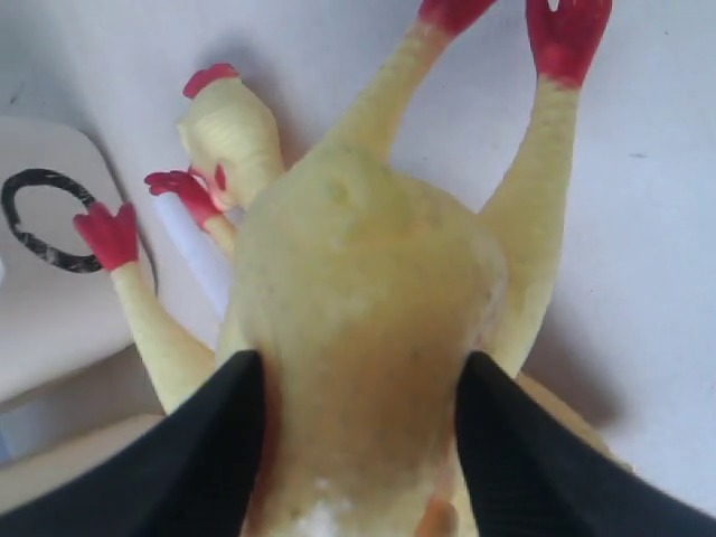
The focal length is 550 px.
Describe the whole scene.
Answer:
Pale yellow rubber chickens with red feet lie on a light surface, and a large one fills the middle of the view. Two dark gripper fingers reach in from the bottom edge on either side of it. At the left there is a white object with a black ring on it.
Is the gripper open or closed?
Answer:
The gripper is open, with its fingers spread apart.
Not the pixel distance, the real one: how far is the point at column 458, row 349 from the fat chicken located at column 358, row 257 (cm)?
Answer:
2.5 cm
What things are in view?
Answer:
Yellow rubber chickens with red feet, a black ring, a white object, a light surface and two dark gripper fingers.
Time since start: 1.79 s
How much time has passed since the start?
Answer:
1.79 s
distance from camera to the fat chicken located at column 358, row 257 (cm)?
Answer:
9.5 cm
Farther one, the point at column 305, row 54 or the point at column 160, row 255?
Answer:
The point at column 160, row 255
